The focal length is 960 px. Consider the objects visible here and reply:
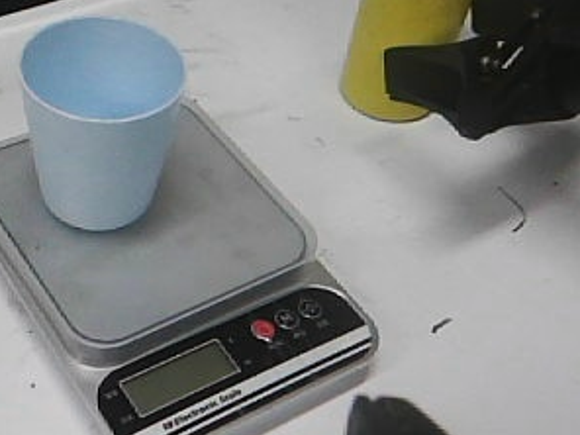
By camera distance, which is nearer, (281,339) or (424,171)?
(281,339)

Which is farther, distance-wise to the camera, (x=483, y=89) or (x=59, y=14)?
(x=59, y=14)

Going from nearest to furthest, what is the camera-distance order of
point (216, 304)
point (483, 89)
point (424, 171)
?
point (216, 304), point (483, 89), point (424, 171)

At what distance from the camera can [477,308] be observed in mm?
527

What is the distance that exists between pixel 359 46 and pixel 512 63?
14.4 centimetres

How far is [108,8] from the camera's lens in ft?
2.186

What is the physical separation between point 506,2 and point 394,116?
9.7 cm

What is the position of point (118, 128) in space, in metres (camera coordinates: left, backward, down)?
(0.073, -0.403, -0.038)

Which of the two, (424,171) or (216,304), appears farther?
(424,171)

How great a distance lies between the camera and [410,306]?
20.44 inches

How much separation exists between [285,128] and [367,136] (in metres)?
0.052

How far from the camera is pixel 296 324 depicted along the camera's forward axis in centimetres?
46.8

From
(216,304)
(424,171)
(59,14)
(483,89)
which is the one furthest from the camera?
(59,14)

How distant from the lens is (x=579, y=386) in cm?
50.2

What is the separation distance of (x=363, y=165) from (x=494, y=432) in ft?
0.620

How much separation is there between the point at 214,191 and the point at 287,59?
0.613 ft

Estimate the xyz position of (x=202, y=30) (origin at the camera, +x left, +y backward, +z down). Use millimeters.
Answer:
(60, -666, -130)

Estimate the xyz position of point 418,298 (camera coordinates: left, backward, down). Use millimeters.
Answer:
(-68, -525, 44)

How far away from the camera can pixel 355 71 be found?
2.025 feet

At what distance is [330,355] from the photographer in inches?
18.10

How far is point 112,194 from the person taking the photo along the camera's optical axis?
0.443m

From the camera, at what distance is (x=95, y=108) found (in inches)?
18.14

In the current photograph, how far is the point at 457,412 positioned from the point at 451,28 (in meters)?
0.228
